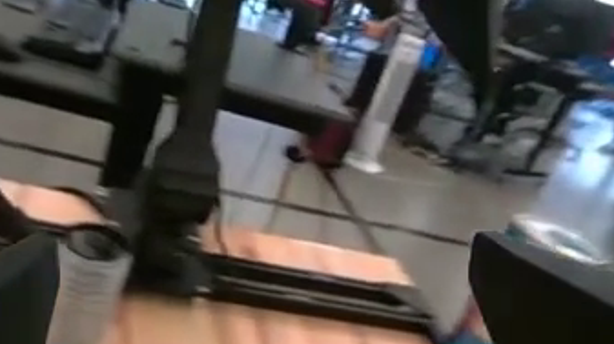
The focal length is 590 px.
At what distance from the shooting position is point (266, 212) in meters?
2.884

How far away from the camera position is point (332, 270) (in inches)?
33.96

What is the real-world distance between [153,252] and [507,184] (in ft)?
14.352

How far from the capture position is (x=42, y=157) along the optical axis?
2441 millimetres

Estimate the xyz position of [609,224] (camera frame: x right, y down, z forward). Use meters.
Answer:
(2.037, 0.356, 4.423)

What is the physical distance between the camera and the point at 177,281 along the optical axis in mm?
665

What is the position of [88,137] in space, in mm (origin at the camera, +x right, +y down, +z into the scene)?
(-1054, -166, 2749)

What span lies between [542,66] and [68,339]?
4.640 meters

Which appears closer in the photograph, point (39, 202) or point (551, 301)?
point (551, 301)

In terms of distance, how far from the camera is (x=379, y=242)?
3037 mm

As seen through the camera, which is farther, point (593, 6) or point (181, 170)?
point (593, 6)

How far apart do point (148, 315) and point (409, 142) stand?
13.852 feet

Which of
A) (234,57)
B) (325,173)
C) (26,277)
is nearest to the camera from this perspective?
(26,277)

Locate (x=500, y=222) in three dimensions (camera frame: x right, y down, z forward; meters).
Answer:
(1.163, 0.309, 3.885)

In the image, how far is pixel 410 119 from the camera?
4645mm

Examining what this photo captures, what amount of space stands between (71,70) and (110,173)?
206mm

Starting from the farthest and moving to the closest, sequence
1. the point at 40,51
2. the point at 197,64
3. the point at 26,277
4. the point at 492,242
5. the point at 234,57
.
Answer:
1. the point at 234,57
2. the point at 40,51
3. the point at 197,64
4. the point at 492,242
5. the point at 26,277

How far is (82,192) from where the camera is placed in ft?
2.583

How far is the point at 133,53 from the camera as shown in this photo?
3.279ft

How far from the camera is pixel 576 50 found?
4526mm

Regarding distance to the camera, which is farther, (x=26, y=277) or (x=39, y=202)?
(x=39, y=202)

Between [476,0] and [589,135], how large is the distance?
4802mm

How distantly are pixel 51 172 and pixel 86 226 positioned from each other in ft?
6.894
